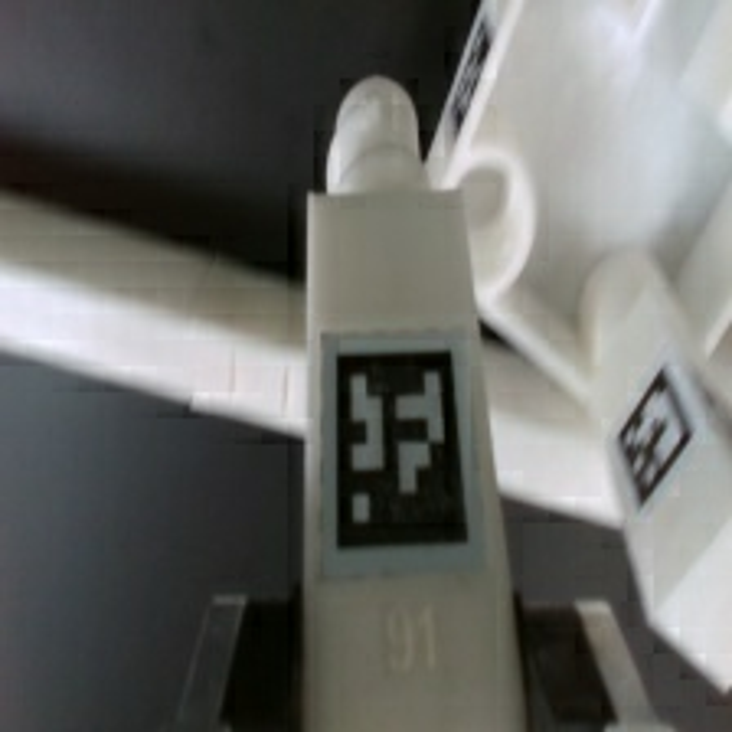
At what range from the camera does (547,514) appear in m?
0.247

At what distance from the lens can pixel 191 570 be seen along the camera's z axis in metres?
0.271

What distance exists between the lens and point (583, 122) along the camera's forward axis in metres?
0.186

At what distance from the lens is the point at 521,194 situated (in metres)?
0.175

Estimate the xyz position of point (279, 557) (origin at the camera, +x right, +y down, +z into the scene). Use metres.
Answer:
(-0.047, 0.057, 0.265)

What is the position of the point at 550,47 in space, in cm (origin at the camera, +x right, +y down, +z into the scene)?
(6.2, -6.1, 17.9)

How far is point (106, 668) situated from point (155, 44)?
0.213m

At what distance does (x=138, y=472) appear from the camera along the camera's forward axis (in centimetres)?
25.2

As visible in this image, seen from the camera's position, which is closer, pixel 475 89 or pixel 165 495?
pixel 475 89

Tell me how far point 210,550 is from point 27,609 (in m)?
0.113

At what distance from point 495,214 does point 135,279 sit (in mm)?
137

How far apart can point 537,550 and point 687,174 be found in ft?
0.383

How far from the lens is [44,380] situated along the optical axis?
0.781ft

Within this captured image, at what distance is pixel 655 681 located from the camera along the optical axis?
10.99 inches

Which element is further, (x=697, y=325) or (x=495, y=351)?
(x=495, y=351)

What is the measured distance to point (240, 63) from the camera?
189mm

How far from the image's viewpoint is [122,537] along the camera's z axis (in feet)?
0.874

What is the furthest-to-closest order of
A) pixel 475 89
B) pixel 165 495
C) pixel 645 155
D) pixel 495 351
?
1. pixel 165 495
2. pixel 495 351
3. pixel 645 155
4. pixel 475 89

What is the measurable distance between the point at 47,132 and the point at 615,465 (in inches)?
8.59

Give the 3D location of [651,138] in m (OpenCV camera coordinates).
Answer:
(0.101, -0.045, 0.187)

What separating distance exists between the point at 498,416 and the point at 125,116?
15.6cm

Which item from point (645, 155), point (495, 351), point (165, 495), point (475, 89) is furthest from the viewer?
point (165, 495)
